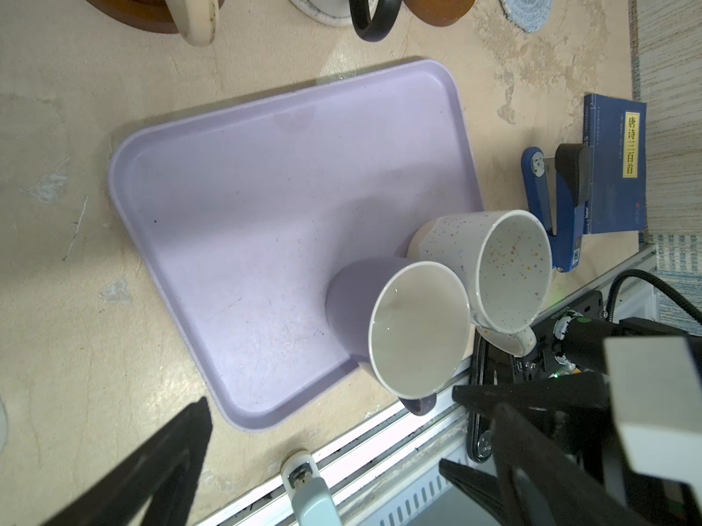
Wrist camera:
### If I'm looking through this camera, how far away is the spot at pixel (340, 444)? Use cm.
about 27.8 centimeters

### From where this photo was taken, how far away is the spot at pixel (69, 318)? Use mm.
about 187 millimeters

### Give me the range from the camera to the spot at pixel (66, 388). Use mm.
about 189 millimeters

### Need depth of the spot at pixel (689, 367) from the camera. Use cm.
about 9.4 centimeters

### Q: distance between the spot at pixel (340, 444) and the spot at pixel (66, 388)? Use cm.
about 20.9 centimeters

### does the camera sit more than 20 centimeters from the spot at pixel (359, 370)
yep

